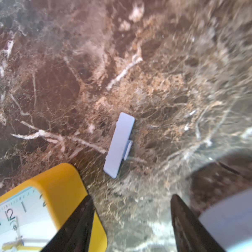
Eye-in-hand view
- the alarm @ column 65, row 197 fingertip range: 6.7 cm.
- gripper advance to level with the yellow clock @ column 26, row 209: 1.6 cm.
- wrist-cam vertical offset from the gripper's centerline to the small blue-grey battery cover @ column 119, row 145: Up by 0.8 cm.
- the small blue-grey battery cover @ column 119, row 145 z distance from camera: 13.8 cm.
